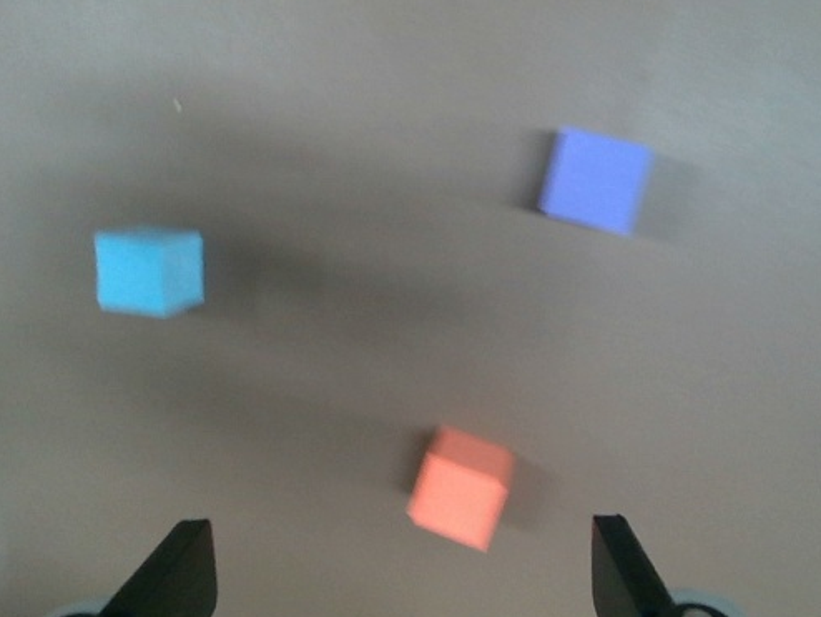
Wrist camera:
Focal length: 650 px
From the image, the width of the orange block at 466,471 is estimated at 72 millimeters.
The range from the camera to the orange block at 466,471 is 503 millimeters.
